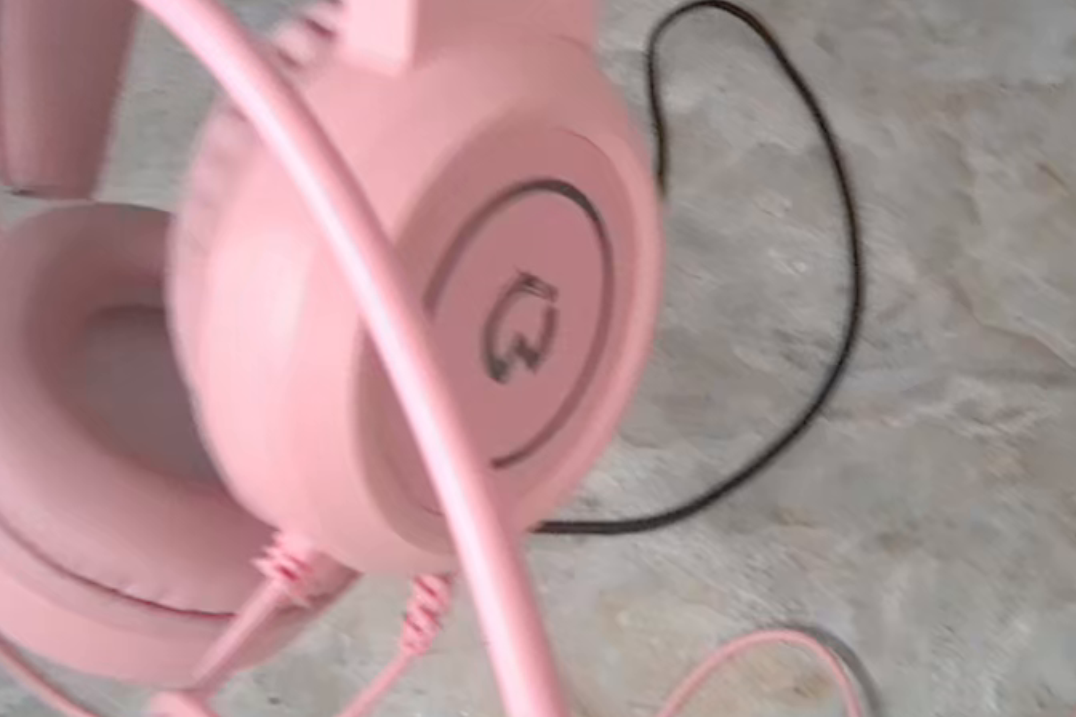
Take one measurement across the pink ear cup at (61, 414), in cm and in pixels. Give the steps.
True size ≈ 9.3 cm
Opposite edges: (5, 233), (144, 682)
Size in the image = sqrt((144 - 5)^2 + (682 - 233)^2) = 470 px
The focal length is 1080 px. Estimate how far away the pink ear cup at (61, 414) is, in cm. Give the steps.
Depth = focal length * true size / size in the image = 1080 * 9.3 / 470 = 21.4 cm
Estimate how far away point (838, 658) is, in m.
0.392
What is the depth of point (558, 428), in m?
0.219
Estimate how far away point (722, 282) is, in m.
0.461
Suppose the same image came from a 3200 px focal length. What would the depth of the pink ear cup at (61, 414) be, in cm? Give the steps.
Depth = focal length * true size / size in the image = 3200 * 9.3 / 470 = 63.3 cm
